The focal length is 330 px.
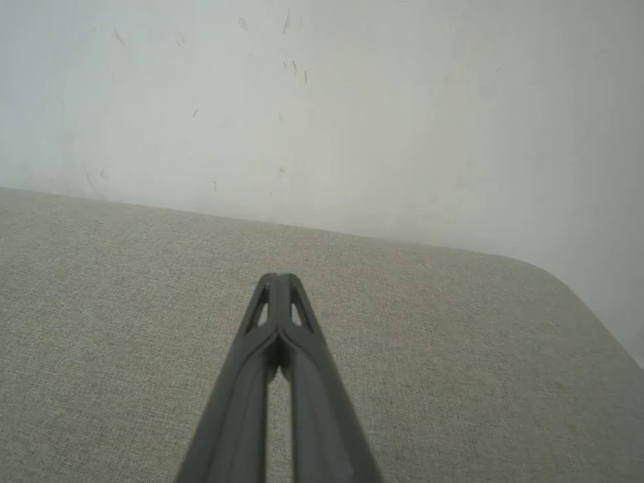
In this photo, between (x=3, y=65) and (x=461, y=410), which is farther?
(x=3, y=65)

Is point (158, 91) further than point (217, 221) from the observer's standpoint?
Yes

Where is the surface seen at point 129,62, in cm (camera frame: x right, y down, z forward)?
(-30.8, -28.8, 49.4)

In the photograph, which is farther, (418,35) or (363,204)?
(363,204)

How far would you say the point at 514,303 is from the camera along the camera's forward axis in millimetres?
416

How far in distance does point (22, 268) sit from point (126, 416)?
22.2 cm

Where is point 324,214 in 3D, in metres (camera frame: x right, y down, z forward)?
(0.003, -0.050, 0.617)

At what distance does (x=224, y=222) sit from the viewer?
475 mm

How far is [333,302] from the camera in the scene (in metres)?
0.348

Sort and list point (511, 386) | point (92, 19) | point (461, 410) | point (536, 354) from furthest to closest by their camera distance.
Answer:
1. point (92, 19)
2. point (536, 354)
3. point (511, 386)
4. point (461, 410)

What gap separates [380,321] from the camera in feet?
1.107

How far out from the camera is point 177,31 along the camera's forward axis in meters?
0.469

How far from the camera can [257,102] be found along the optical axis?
52.0 centimetres

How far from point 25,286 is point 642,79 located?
792 mm

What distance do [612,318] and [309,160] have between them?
0.650 meters

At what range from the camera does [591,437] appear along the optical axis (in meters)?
0.279

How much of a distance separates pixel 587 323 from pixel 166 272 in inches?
18.94

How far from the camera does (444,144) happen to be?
1.772ft

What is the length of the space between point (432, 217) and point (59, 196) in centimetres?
62.0

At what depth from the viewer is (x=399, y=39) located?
468mm

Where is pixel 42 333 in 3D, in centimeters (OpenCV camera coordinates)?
(-23.5, 7.8, 25.1)

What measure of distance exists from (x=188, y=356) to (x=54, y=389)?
9.8 centimetres

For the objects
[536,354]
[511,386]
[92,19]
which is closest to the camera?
[511,386]
